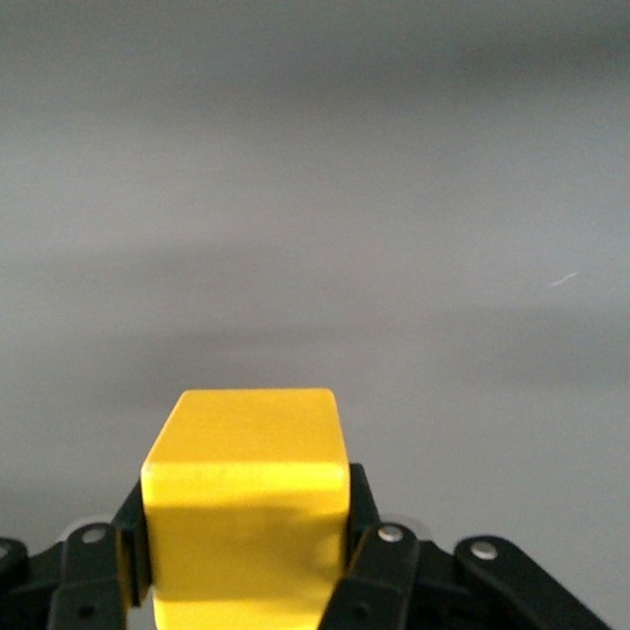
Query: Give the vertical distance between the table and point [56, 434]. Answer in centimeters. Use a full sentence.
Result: Measured up from the table, point [56, 434] is at 0.0 cm.
